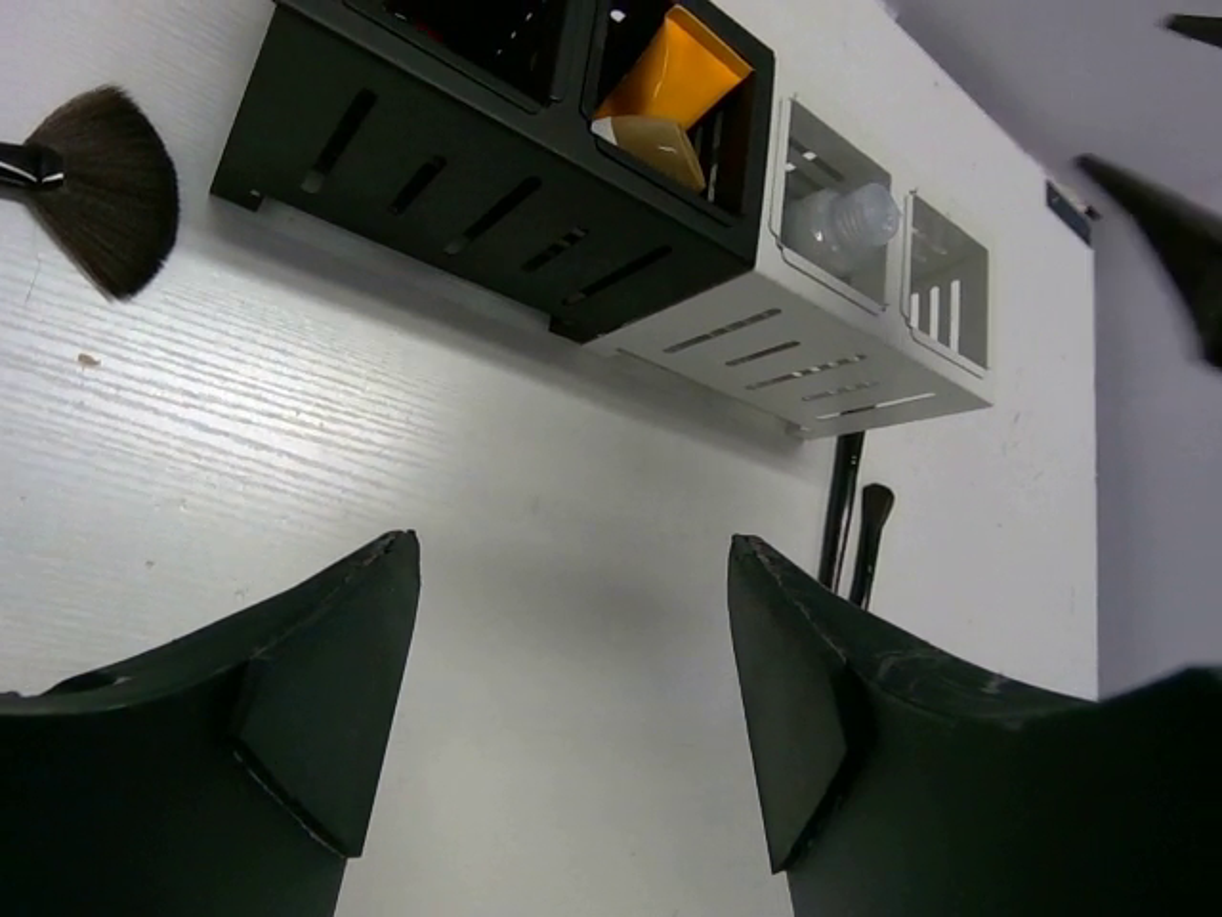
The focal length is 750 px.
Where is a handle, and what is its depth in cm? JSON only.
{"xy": [875, 497], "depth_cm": 53.8}
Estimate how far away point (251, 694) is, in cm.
8.0
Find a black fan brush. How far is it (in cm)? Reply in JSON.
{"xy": [96, 176], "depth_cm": 28.0}
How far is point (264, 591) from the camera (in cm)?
30.5
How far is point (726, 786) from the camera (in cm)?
43.4
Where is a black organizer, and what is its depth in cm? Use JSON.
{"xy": [451, 151], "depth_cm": 25.8}
